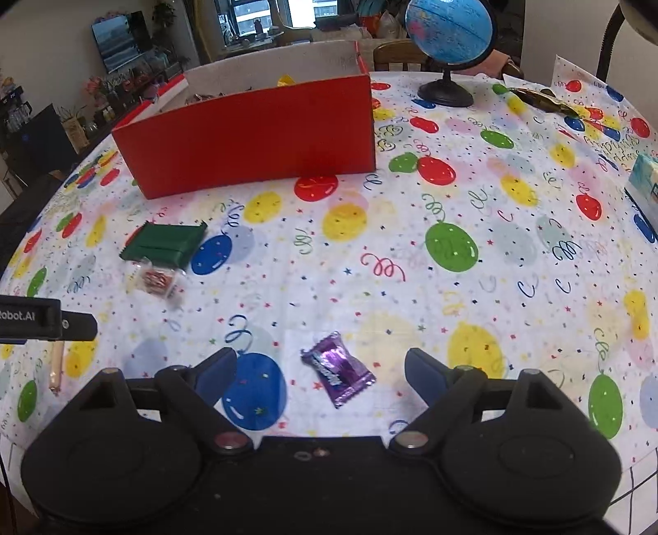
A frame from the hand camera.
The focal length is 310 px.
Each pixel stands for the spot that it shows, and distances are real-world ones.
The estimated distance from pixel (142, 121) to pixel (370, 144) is 23 centimeters.
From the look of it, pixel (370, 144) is 27 centimeters from the camera.
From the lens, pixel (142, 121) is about 24 centimeters away.
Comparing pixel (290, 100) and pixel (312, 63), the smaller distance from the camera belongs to pixel (290, 100).
